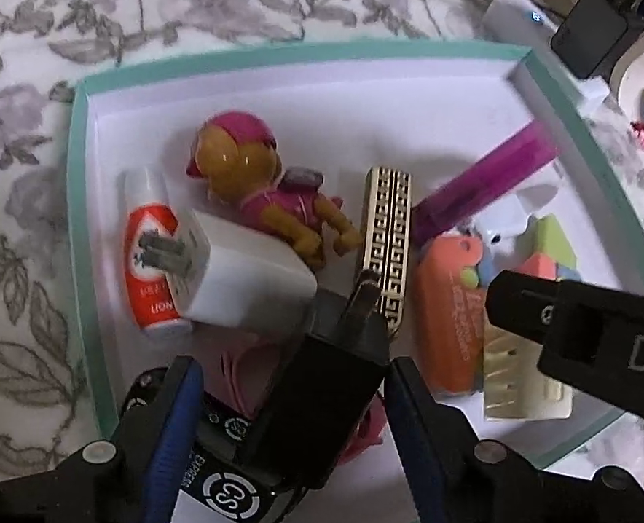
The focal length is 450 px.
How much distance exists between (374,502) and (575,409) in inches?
4.59

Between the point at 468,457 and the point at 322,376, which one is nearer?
the point at 468,457

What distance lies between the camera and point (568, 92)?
0.921ft

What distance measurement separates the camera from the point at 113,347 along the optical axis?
163mm

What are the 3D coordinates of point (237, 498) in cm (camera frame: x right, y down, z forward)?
(-2.6, 7.5, 12.6)

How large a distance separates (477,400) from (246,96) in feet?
0.641

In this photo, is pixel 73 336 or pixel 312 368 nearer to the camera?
pixel 312 368

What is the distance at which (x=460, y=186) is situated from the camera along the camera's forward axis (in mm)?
193

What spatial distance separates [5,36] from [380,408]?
12.72 inches

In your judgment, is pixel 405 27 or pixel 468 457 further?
pixel 405 27

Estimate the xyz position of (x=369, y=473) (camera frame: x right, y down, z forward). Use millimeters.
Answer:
(21, 87, 168)

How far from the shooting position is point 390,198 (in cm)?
20.4

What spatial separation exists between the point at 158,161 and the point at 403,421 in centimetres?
16.9

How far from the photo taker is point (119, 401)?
0.154 meters

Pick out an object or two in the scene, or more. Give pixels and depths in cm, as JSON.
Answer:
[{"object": "white charger", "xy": [241, 281], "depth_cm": 13.9}, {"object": "tilted black plug adapter", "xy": [317, 394], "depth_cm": 11.8}, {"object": "teal-rimmed tray", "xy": [81, 219], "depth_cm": 16.4}]

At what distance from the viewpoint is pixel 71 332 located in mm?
169

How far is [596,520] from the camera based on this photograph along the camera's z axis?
0.059 meters

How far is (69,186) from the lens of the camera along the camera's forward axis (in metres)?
0.162
